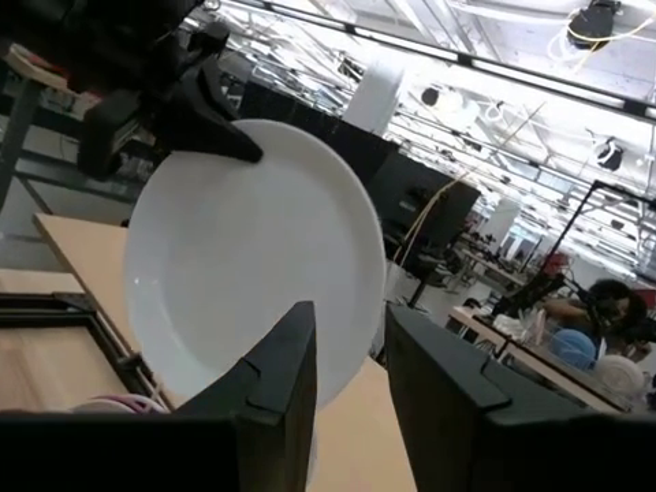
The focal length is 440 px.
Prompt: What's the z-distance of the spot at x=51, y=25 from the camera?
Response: The spot at x=51, y=25 sits about 29.5 centimeters away.

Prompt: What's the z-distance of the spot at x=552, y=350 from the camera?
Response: The spot at x=552, y=350 sits about 218.2 centimeters away.

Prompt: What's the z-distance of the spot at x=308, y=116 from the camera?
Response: The spot at x=308, y=116 sits about 554.6 centimeters away.

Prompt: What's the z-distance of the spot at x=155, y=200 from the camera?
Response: The spot at x=155, y=200 sits about 35.8 centimeters away.

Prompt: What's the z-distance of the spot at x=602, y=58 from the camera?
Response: The spot at x=602, y=58 sits about 359.9 centimeters away.

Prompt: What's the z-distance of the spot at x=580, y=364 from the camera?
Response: The spot at x=580, y=364 sits about 210.9 centimeters away.

